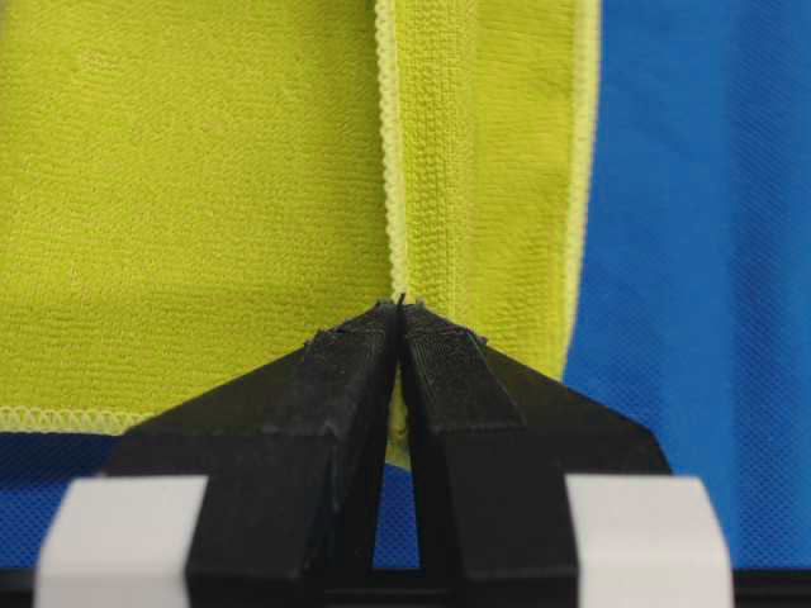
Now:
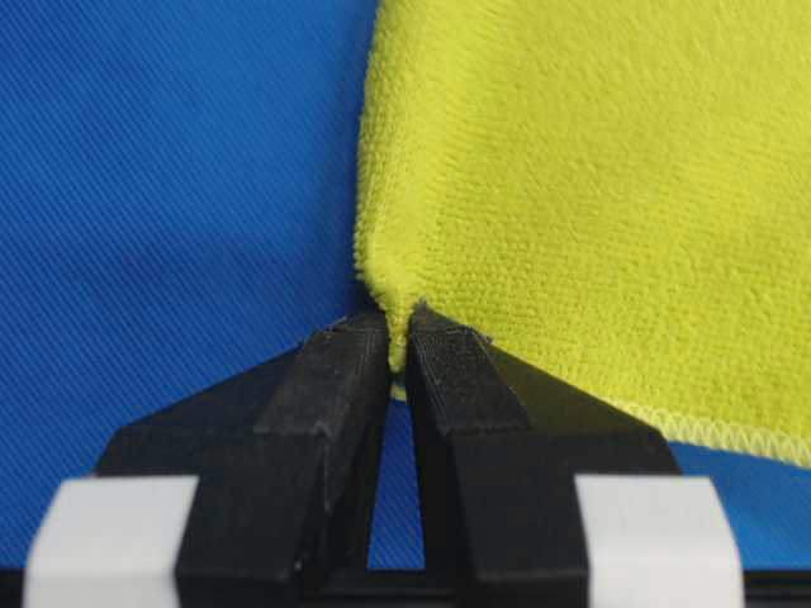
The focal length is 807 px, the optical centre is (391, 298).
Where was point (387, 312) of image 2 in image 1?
moved
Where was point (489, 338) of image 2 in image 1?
moved
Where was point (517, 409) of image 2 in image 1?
on the gripper
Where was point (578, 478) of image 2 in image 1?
on the gripper
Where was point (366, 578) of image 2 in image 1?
on the gripper
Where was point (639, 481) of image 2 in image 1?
on the gripper
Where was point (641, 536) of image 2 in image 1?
on the gripper
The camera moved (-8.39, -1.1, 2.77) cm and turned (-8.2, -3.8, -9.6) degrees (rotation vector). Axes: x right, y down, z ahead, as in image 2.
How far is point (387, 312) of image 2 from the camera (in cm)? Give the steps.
Match in image 1: it moved, so can't triangulate
Estimated depth: about 13.7 cm
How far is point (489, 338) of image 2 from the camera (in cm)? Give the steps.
Match in image 1: it moved, so can't triangulate
Estimated depth: about 14.3 cm
